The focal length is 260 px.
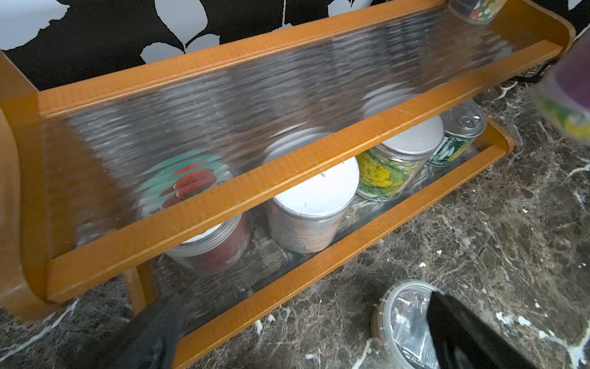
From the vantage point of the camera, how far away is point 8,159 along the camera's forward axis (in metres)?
0.142

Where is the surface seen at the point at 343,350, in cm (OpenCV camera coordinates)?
(4.8, 14.9, 26.4)

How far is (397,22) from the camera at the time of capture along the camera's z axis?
0.266m

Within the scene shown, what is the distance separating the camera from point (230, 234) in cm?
22.1

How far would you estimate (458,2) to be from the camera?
0.267 m

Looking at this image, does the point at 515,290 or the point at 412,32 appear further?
the point at 515,290

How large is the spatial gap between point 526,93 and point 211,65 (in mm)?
564

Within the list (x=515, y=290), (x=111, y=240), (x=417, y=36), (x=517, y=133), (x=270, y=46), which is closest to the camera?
(x=111, y=240)

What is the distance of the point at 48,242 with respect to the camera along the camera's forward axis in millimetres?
142

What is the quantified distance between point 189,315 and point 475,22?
426 mm

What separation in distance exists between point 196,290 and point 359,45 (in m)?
0.287

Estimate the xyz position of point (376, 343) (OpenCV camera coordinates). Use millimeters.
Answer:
(81, 144, 265)

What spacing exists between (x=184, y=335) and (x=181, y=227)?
163 mm

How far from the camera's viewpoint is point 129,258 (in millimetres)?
139

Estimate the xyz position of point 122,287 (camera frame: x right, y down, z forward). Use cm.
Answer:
(-17.5, 9.7, 28.1)

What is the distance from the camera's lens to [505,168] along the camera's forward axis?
37.2cm

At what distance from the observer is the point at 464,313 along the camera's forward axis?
0.081 metres

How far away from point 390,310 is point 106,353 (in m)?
0.206

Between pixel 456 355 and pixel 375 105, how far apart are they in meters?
0.168

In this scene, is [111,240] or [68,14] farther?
[68,14]

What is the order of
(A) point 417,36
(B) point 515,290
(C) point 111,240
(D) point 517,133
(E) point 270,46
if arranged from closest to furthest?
(C) point 111,240 → (E) point 270,46 → (A) point 417,36 → (B) point 515,290 → (D) point 517,133

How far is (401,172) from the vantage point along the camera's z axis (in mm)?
259

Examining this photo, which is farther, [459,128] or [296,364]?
[459,128]
